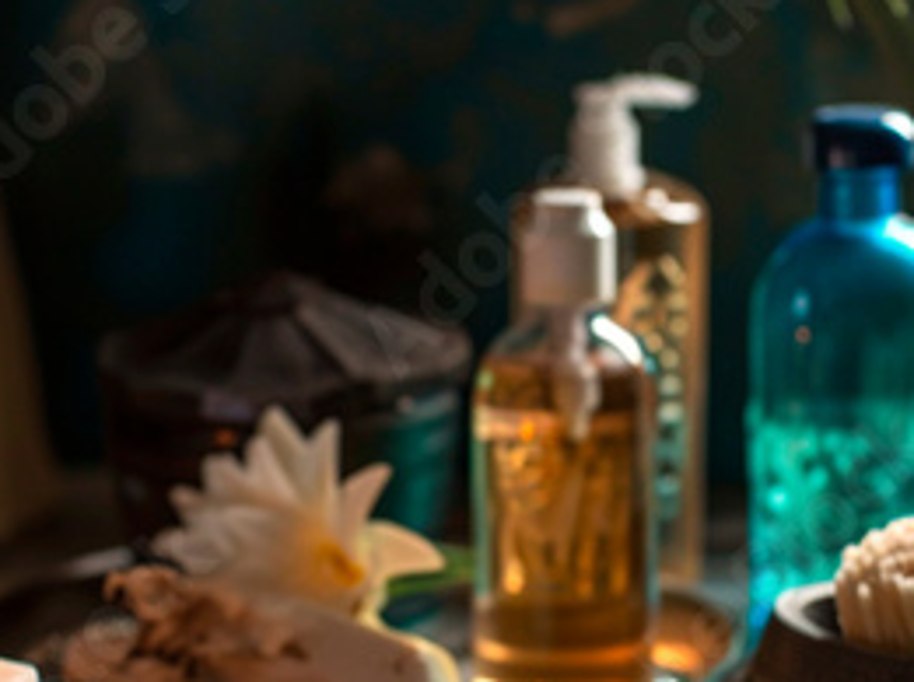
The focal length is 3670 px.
the white flower maximum length: 0.1 m
the white pump dispenser at (565,480) camera range: 1.2 m
